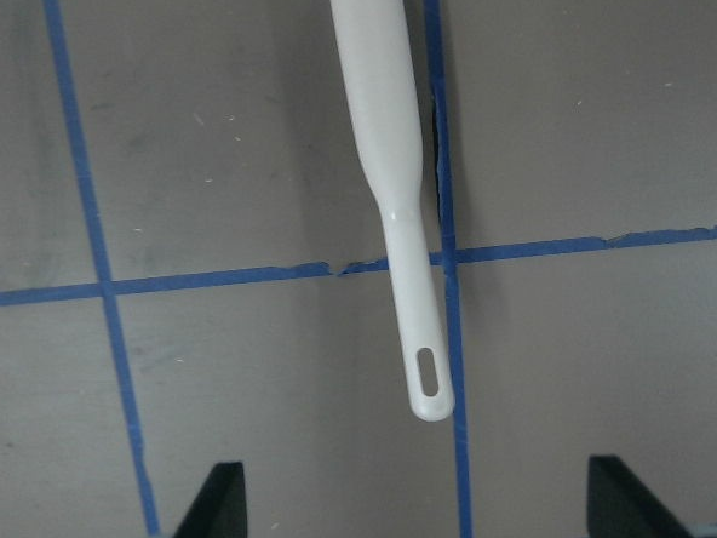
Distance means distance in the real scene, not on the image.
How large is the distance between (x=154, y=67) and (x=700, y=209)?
37.5 cm

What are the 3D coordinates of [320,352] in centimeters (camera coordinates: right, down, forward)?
(-2.7, 5.9, 40.1)

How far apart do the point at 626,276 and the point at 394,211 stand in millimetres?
185

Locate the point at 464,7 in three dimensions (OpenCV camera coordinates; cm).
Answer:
(6.6, -16.4, 35.1)

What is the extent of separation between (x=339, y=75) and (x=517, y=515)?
0.349 metres

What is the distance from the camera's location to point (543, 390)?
408mm

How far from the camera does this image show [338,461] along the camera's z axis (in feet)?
1.376

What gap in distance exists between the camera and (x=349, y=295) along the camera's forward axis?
1.286 feet

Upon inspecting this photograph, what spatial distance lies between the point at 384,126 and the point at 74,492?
351 mm

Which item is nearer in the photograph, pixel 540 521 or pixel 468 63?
pixel 468 63

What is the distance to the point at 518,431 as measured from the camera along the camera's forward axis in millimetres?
416

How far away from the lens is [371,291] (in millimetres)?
391

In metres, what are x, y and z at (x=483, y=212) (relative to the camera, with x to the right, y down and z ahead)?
(0.085, -0.038, 0.379)

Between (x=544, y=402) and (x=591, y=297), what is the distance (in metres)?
0.085

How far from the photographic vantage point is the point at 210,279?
0.388 m

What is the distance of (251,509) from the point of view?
42.7 cm

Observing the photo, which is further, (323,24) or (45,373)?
(45,373)

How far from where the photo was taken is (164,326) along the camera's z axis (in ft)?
1.297

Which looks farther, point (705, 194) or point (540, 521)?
point (540, 521)

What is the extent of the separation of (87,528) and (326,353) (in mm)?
230

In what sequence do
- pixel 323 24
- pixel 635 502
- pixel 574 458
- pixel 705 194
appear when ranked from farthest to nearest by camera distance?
pixel 574 458
pixel 705 194
pixel 323 24
pixel 635 502

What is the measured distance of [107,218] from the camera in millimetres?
379

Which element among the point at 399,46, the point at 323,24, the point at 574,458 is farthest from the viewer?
the point at 574,458
